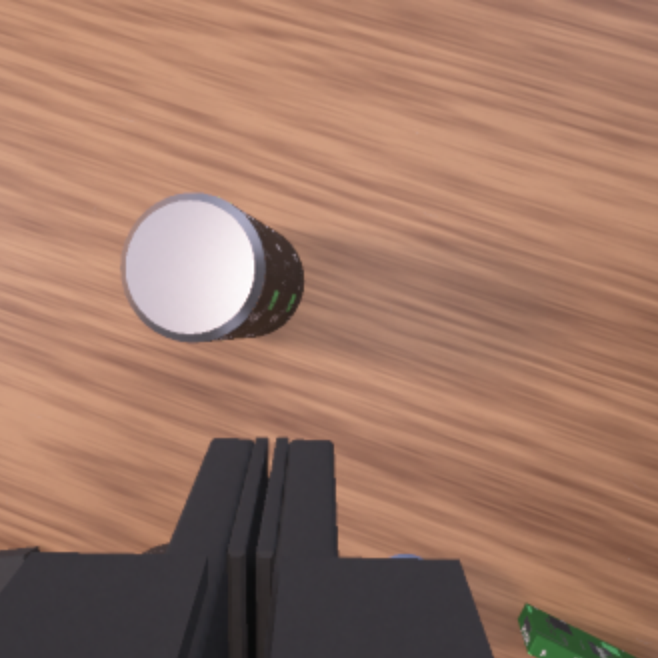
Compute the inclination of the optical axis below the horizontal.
83°

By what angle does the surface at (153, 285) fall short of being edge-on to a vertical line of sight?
90°

